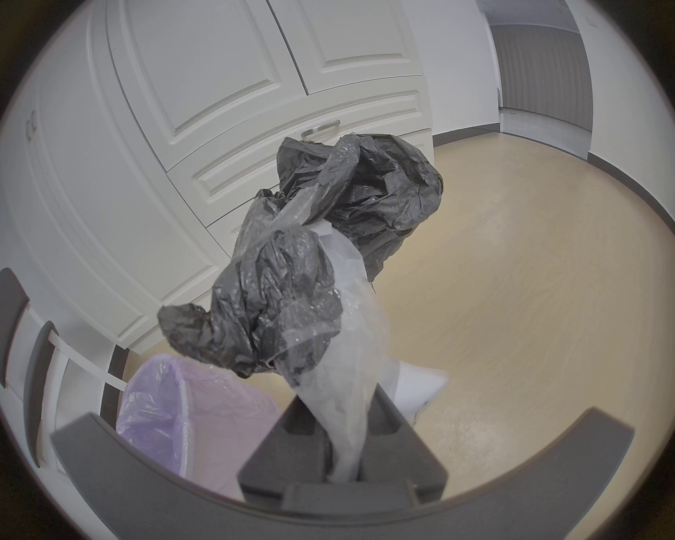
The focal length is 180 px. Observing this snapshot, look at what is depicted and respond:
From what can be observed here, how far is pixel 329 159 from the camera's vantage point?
72mm

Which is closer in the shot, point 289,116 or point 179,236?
point 289,116

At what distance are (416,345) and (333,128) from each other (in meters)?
0.553

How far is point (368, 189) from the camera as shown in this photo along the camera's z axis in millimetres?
78

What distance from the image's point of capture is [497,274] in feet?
1.165

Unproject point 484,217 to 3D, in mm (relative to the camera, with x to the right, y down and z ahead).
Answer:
(495, -178, 498)

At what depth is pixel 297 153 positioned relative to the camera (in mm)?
93

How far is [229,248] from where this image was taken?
1.642ft

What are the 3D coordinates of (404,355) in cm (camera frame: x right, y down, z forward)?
(13.1, 16.7, 32.1)

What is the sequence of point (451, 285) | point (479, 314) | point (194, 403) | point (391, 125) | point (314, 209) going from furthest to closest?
point (391, 125), point (451, 285), point (479, 314), point (194, 403), point (314, 209)

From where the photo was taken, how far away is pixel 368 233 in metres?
0.077

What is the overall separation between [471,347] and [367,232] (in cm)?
35.7

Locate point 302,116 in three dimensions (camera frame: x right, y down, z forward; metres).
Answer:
(-0.087, -0.381, 0.364)

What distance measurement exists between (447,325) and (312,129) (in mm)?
557

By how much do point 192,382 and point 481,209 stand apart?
0.845 meters

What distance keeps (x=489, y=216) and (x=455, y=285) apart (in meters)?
0.345

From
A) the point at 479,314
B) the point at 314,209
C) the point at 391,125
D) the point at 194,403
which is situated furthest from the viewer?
the point at 391,125

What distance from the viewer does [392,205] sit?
0.071 meters

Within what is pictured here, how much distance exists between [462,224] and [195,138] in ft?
2.569

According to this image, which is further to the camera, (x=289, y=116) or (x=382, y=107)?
(x=382, y=107)

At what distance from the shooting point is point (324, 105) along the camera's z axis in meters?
0.364

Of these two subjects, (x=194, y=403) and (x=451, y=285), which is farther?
(x=451, y=285)

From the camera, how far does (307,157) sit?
0.089m
